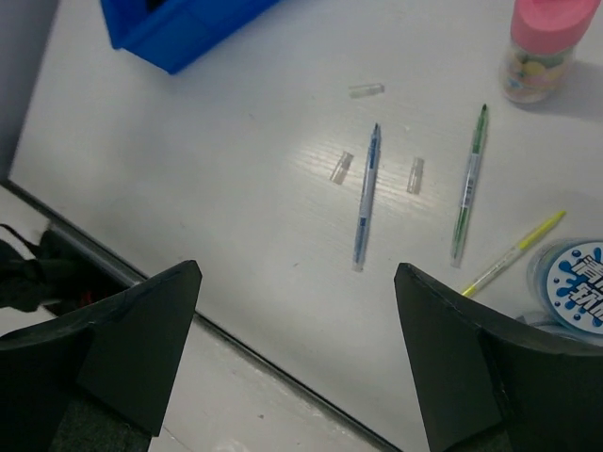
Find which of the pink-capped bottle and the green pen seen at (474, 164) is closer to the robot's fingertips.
The pink-capped bottle.
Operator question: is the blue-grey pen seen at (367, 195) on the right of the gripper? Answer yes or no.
Yes.
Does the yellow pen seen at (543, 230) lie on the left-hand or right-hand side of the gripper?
Right.
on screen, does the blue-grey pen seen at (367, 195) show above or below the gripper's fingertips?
Above.
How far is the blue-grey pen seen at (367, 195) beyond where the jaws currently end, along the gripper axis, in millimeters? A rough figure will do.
175 millimetres.
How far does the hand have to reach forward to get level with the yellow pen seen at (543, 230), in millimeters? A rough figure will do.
108 millimetres.
